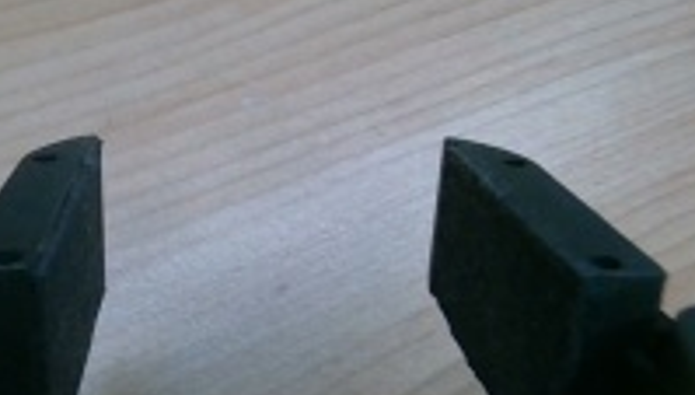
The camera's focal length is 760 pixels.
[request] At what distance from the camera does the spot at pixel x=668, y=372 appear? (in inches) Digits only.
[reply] 2.9
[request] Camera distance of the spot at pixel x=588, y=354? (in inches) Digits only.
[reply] 3.0
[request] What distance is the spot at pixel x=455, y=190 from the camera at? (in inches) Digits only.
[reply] 3.9
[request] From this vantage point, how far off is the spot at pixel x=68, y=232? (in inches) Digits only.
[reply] 3.0
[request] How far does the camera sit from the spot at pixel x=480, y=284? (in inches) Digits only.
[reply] 3.7
